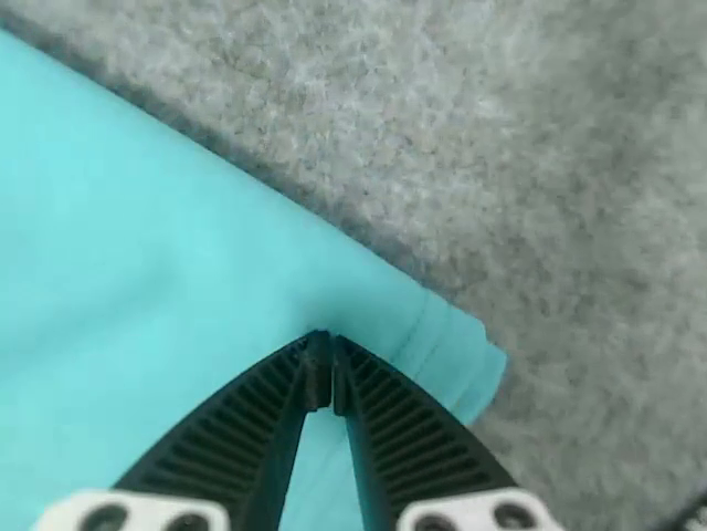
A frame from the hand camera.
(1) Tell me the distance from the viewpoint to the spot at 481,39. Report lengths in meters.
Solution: That's 0.127 m.
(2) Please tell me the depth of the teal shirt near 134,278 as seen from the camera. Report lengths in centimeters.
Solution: It's about 12.0 cm away.
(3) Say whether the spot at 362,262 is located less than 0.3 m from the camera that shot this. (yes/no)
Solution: Yes
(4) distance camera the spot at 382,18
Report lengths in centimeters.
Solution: Approximately 12.2 cm.
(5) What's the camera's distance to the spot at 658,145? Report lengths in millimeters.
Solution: It's roughly 140 mm from the lens.
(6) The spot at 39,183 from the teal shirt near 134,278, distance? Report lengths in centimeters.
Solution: Roughly 2.9 cm in a straight line.
